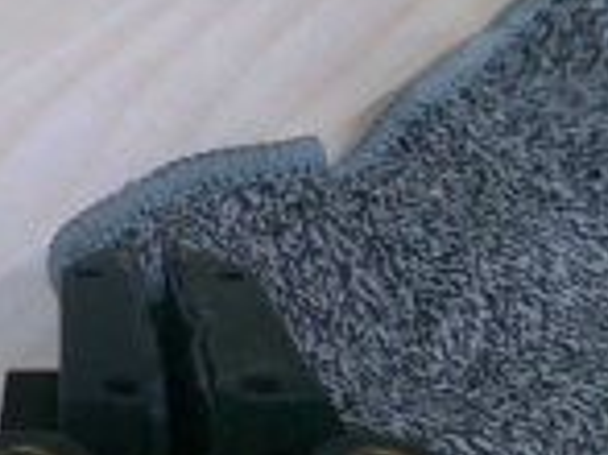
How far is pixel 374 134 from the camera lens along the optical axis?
0.178m

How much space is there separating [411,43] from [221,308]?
0.359ft

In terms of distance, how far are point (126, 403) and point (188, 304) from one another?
0.021 meters

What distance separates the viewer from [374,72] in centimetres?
18.7

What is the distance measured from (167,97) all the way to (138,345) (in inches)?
3.72

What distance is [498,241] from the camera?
0.168m

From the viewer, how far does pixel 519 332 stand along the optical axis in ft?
0.520

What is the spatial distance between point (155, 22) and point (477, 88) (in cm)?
6.3

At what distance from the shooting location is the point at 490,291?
162 mm

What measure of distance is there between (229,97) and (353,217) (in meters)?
0.034

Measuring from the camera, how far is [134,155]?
0.168 m

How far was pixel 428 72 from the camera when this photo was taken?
186mm

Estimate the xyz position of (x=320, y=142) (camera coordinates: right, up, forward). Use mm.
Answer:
(2, 16, 177)

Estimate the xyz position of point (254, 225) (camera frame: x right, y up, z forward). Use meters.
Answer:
(-0.009, 0.000, 0.163)

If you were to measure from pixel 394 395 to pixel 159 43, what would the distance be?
0.082m

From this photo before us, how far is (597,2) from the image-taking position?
19.9cm

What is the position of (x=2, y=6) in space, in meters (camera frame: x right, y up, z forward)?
(-0.060, 0.045, 0.176)

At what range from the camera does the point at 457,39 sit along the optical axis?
194 mm
